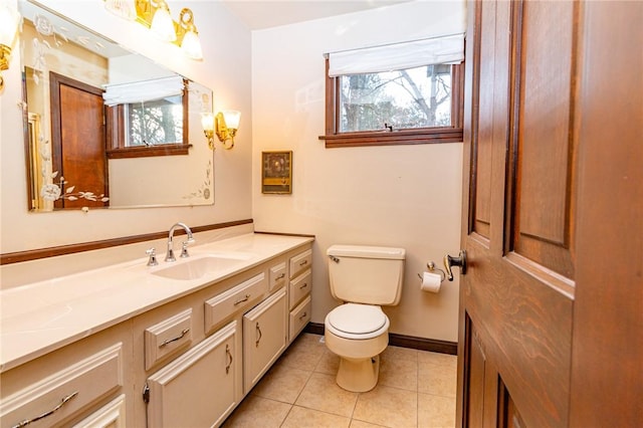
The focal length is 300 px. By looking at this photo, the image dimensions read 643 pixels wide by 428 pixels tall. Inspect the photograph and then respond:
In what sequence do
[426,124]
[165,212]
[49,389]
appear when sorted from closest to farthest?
1. [49,389]
2. [165,212]
3. [426,124]

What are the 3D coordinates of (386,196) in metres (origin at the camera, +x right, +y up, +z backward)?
(0.49, 0.13, -2.24)

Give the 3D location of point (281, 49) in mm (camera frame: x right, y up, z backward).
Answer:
(-329, 1364, -2457)

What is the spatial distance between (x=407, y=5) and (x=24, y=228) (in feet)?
8.33

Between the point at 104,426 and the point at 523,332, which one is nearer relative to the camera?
the point at 523,332

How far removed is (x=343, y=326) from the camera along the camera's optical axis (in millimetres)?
1699

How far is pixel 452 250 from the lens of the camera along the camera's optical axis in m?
2.13

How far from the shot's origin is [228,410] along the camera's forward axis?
1.39 metres

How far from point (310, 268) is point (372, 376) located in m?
0.92

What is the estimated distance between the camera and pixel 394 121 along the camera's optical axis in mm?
2232

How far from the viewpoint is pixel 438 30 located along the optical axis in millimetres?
2084

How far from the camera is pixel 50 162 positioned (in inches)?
46.4

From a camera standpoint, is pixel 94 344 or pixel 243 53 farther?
pixel 243 53

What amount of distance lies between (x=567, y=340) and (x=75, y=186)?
1658 mm

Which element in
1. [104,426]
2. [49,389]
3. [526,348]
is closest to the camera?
[526,348]

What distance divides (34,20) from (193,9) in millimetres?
974

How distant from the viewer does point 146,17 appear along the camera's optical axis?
5.05 ft

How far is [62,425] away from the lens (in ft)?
2.44

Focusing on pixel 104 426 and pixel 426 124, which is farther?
pixel 426 124

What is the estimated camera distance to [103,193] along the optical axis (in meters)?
1.39

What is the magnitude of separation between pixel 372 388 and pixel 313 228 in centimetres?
119

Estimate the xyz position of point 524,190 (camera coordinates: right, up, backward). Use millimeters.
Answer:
(331, 38, -481)

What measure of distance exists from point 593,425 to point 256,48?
286cm
